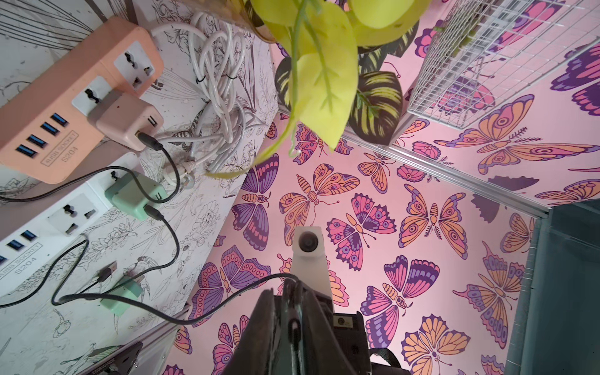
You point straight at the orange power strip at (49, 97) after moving 7.6 inches left and 2.8 inches up.
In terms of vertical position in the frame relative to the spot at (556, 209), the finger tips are further down.
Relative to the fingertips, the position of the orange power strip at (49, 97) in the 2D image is higher.
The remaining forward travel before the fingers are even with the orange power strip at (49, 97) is 4.7 inches.
